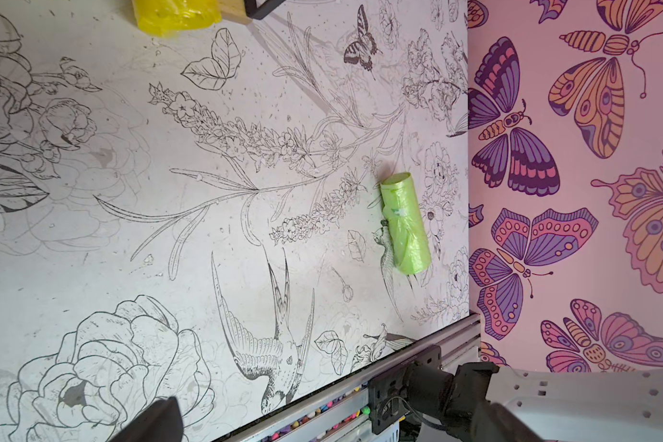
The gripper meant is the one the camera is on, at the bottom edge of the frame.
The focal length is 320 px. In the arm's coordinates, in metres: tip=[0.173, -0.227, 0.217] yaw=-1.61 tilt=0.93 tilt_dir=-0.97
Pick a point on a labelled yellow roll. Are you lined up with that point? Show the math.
Labelled yellow roll: at (398, 189)
Spot straight below the gripper: (124, 318)
Offset right in the picture ≈ 0.306 m
Offset up in the picture ≈ 0.120 m
Picture right, in the arm's axes = (cos(yaw), sin(yaw)) = (cos(-1.61), sin(-1.61)) = (-0.039, -0.999)
Picture up, in the arm's axes = (-sin(yaw), cos(yaw)) = (0.999, -0.039)
Move = offset right × picture right + offset up × picture up = 0.306 × (-0.039, -0.999) + 0.120 × (0.999, -0.039) = (0.108, -0.310) m
Target = tip + move = (0.173, -0.227) + (0.108, -0.310) = (0.281, -0.537) m
Distance to move = √(0.108² + (-0.310)²) = 0.328 m
Lined up (within 0.02 m)? 0.328 ≥ 0.02, so no
